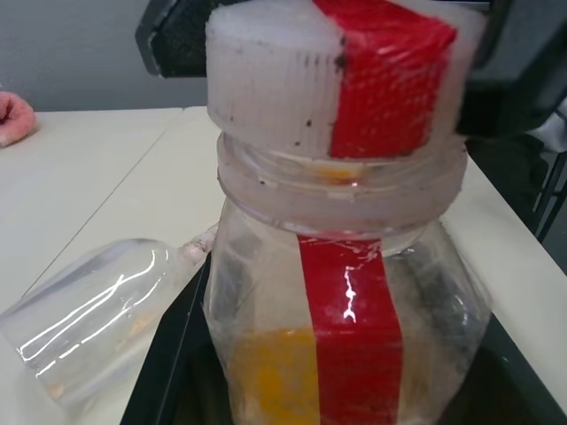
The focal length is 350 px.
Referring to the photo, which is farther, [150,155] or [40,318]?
[150,155]

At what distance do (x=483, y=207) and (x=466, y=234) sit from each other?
46 millimetres

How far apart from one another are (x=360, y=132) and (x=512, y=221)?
28.6 cm

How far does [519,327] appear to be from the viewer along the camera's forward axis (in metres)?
0.21

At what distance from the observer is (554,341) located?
19.9 cm

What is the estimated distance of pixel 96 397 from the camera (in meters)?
0.18

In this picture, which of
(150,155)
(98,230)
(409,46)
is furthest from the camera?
(150,155)

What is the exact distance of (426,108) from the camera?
0.210 feet

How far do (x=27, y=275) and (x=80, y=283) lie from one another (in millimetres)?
131

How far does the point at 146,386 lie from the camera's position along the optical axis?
0.06m

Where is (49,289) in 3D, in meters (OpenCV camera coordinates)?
(-0.121, 0.039, 0.179)

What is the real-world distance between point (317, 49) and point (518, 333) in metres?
0.22

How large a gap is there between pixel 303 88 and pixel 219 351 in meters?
0.05

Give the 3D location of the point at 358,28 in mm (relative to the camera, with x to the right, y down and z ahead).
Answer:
(13, -32, 60)

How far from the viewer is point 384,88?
0.06m

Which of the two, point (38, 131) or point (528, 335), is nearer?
point (528, 335)

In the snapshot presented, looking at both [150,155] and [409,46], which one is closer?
[409,46]

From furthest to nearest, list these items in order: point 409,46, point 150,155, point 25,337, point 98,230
1. point 150,155
2. point 98,230
3. point 25,337
4. point 409,46

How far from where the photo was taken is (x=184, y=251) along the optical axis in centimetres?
20.8

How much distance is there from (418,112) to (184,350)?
59 mm

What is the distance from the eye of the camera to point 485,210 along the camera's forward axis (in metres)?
0.30

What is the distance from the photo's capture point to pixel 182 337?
6.1 centimetres

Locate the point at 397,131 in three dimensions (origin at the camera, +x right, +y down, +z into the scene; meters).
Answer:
(0.021, -0.015, 0.066)
